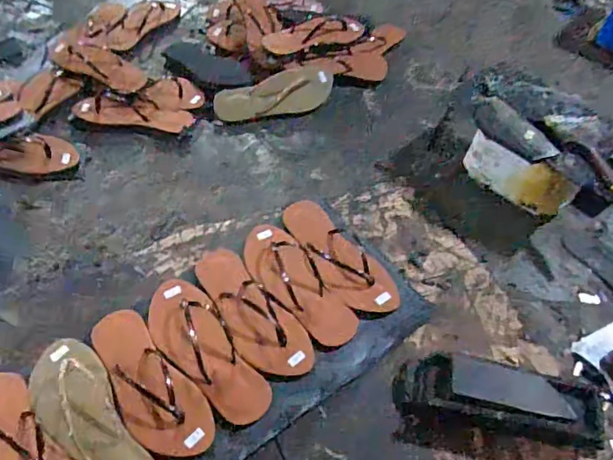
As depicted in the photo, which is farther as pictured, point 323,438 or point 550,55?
point 550,55

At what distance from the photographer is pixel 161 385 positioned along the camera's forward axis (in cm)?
66.5

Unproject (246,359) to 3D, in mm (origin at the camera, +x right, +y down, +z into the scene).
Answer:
(-81, 175, 704)

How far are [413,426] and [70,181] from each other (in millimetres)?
686

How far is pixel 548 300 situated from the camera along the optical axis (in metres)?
0.81

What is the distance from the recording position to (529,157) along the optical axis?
85.1 cm

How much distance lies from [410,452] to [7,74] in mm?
1020

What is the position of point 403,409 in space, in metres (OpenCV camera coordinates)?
(0.125, 0.232, 0.681)

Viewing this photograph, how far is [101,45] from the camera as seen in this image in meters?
1.12

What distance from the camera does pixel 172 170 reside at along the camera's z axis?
3.142ft

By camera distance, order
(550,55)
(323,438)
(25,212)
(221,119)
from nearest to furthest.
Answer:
(323,438) < (25,212) < (221,119) < (550,55)

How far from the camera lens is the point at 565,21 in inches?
52.56

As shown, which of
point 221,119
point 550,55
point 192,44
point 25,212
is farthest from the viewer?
point 550,55

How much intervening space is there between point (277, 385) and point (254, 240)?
23.9 centimetres

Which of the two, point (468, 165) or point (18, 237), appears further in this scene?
point (468, 165)

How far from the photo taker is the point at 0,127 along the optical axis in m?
0.93

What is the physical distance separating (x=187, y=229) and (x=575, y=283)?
0.63m

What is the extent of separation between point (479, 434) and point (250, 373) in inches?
11.77

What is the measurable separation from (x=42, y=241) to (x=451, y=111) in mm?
743

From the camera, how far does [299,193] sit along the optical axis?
0.93 meters

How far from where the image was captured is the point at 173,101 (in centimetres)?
104.6

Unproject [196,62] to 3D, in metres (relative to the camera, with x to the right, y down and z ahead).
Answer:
(-0.236, -0.360, 1.120)

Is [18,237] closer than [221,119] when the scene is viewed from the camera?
Yes
